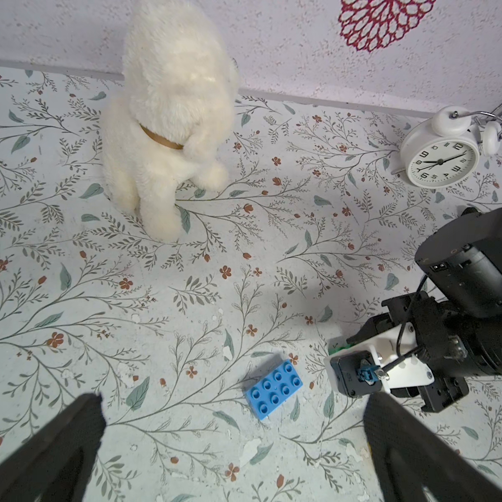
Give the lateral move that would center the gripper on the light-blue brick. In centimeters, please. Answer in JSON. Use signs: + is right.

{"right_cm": 3.7}

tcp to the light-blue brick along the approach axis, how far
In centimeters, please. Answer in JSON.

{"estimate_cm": 15.2}

